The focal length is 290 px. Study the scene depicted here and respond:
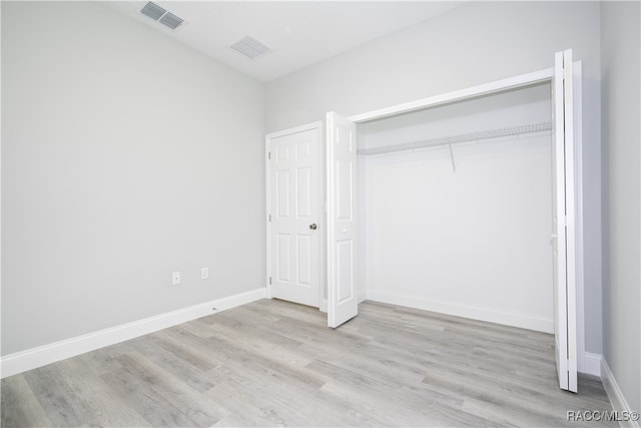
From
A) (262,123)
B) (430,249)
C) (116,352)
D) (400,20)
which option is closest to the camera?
(116,352)

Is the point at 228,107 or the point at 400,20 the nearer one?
the point at 400,20

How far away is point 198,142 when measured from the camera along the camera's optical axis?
3.30 metres

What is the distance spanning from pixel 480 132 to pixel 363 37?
1618mm

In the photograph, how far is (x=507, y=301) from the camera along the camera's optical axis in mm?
2904

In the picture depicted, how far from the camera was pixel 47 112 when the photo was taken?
228 cm

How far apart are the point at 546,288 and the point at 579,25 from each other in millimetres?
2182

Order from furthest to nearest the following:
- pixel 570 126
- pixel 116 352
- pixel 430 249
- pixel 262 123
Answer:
pixel 262 123 → pixel 430 249 → pixel 116 352 → pixel 570 126

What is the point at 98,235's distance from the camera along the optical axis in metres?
2.53

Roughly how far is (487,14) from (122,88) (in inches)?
132

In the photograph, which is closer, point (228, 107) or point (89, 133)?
point (89, 133)

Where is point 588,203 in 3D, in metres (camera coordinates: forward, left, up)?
(2.06, -1.92, 0.07)

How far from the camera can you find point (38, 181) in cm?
222

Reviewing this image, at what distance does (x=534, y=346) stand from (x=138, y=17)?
464 cm

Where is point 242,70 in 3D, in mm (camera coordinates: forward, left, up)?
(3791, 1025, 1891)

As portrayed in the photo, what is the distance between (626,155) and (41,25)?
4074 mm

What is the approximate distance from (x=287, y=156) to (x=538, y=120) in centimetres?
276

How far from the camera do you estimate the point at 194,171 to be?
3.25 meters

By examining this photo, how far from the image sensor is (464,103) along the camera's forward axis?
3176 millimetres

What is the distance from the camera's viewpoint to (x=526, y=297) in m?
2.80

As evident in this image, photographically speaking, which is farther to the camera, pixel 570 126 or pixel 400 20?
pixel 400 20

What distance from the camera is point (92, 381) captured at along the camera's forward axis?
1.98 m

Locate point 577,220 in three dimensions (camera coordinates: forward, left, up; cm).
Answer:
(207, -185, -4)
